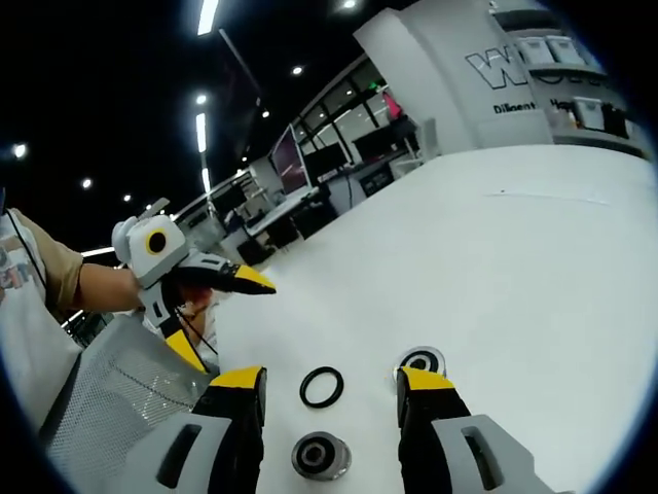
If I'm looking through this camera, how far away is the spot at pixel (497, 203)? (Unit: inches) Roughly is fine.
12

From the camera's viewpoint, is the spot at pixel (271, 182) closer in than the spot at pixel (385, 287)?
No.

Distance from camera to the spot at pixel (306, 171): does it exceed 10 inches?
Yes.

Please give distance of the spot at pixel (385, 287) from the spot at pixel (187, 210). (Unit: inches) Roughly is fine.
201

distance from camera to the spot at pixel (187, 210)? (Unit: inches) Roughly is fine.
158

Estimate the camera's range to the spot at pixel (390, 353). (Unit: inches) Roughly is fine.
7

